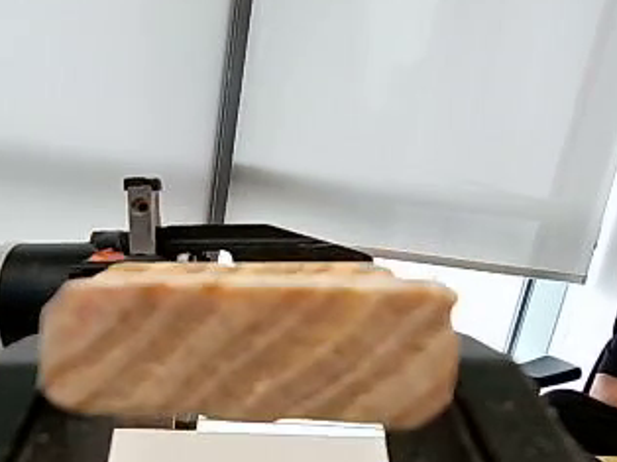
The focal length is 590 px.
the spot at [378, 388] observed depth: 6.6 centimetres
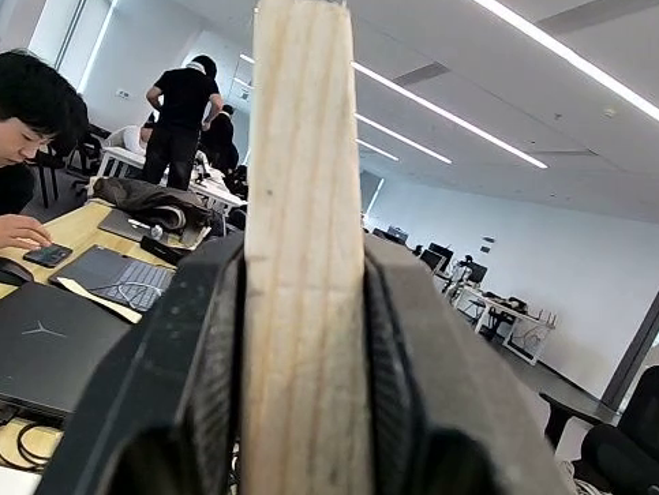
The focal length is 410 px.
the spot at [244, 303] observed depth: 7.5 centimetres
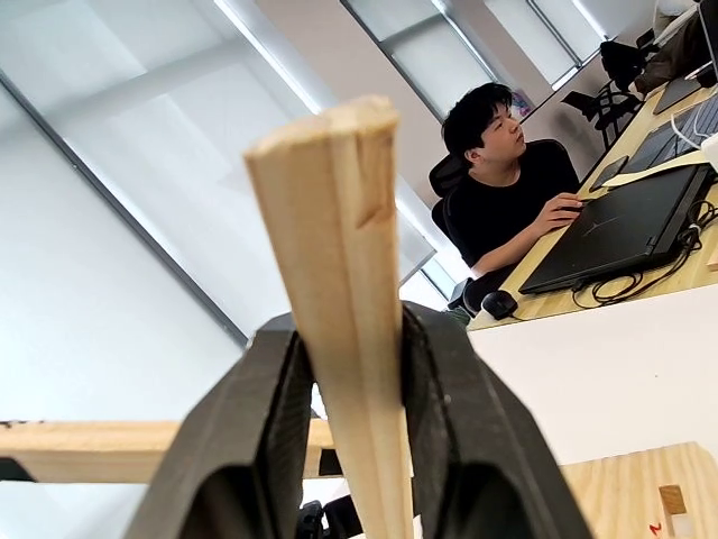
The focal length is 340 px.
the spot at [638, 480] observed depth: 24.5 centimetres
